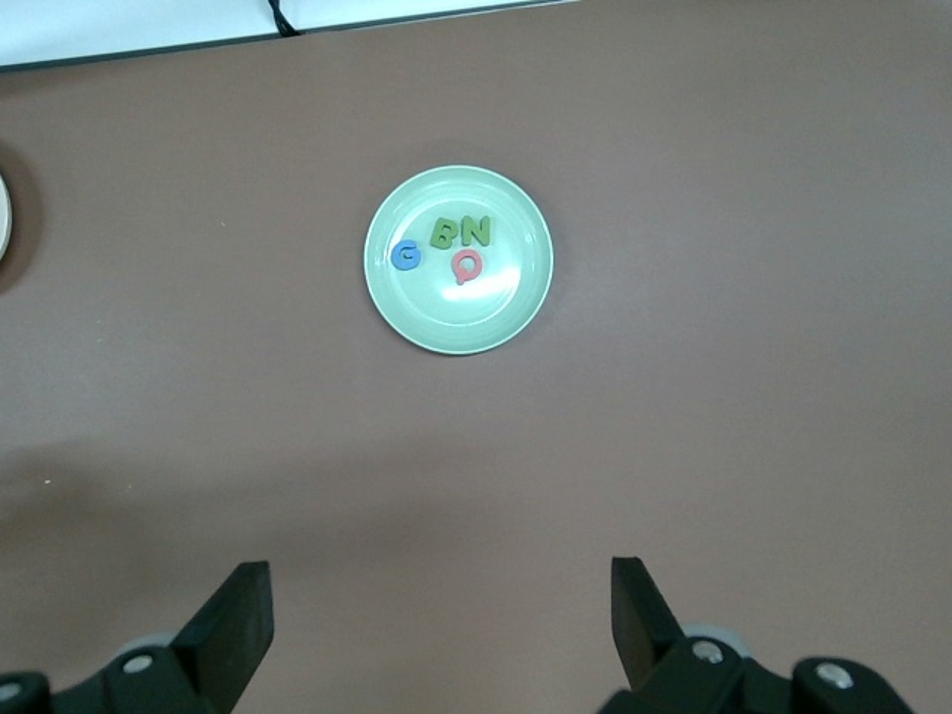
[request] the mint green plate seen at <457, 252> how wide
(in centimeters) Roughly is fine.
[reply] 20
